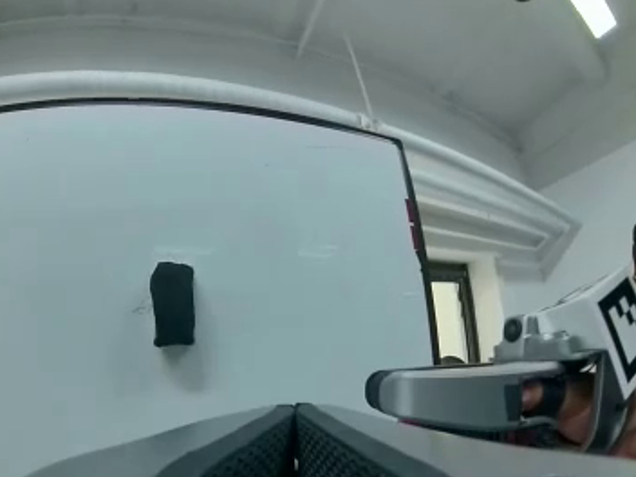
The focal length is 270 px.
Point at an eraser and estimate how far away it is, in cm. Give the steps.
Location: (172, 302)
Edge pixels: (171, 262), (171, 346)
Apparent size = 346 - 262 = 84 px
Actual size: about 11.5 cm
Distance from the camera = focal length * actual size / apparent size = 270 * 11.5 / 84 = 37.0 cm
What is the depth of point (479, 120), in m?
2.304
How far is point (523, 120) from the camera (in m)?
2.243
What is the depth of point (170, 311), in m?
0.351
